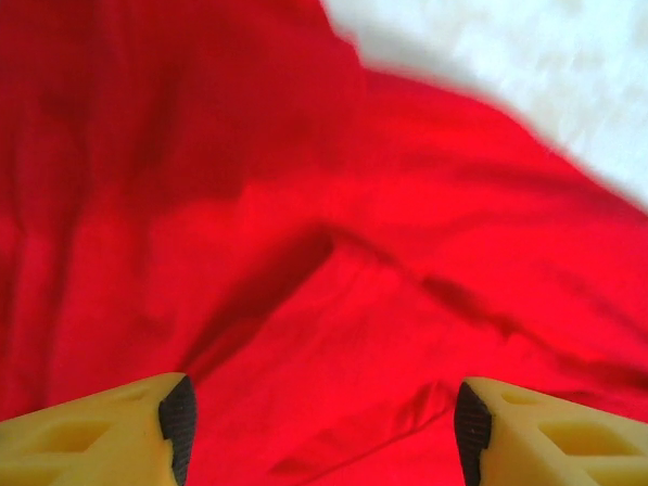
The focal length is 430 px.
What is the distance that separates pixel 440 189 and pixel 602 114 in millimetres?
108

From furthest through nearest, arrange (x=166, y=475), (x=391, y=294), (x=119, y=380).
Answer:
1. (x=391, y=294)
2. (x=119, y=380)
3. (x=166, y=475)

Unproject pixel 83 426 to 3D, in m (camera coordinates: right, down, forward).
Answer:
(-0.041, 0.031, 0.072)

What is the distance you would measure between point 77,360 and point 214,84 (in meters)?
0.112

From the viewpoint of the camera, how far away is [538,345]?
22.0 cm

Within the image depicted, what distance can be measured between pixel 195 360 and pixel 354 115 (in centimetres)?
11.6

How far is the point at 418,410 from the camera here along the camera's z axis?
201 mm

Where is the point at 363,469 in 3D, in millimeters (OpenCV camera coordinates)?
(18, 105, 197)

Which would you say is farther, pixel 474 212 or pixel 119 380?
pixel 474 212

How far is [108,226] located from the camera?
15.1cm

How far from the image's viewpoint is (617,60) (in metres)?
0.217

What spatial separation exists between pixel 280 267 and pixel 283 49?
3.32 inches

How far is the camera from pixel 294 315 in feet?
0.557

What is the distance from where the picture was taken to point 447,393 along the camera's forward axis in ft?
0.667

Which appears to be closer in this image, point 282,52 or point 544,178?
point 282,52

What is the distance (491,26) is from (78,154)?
0.180 meters

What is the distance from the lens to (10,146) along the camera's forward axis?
14.0cm

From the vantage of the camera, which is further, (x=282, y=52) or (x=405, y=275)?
(x=405, y=275)

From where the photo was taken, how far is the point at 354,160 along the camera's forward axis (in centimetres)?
17.5

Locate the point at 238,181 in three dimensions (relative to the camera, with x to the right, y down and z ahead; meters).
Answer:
(-0.033, -0.023, 0.162)

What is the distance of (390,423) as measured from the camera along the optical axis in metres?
0.196

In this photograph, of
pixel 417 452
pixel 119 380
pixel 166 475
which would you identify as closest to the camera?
pixel 166 475

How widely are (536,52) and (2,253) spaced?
23.7 centimetres
